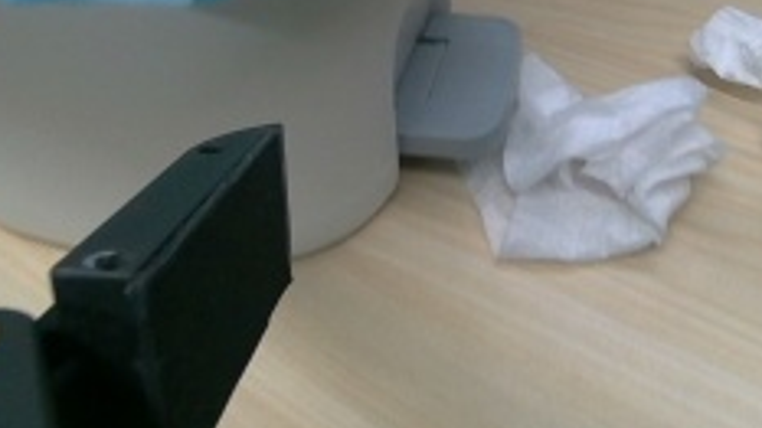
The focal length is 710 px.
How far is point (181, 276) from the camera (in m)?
0.07
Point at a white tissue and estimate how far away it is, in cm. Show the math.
Position in the image: (583, 184)
Endpoints: (579, 259), (605, 94)
Span in the image = sqrt((605 - 579)**2 + (259 - 94)**2) = 167 px
Real span ~ 5.6 cm
Distance from the camera = focal length * real span / span in the image = 710 * 5.6 / 167 = 23.8 cm
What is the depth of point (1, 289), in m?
0.23
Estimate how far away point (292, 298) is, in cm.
22.2
